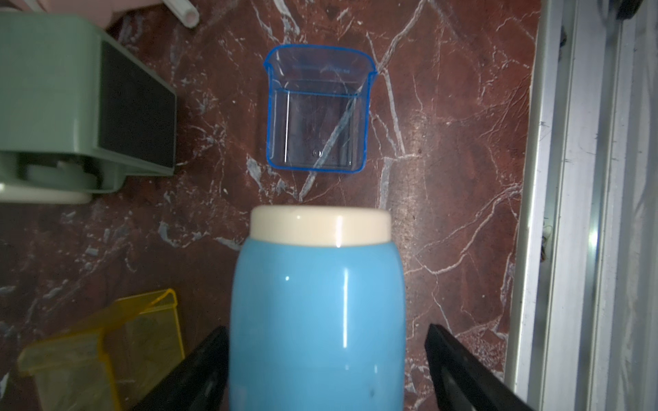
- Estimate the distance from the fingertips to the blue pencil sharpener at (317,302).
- 4.8 centimetres
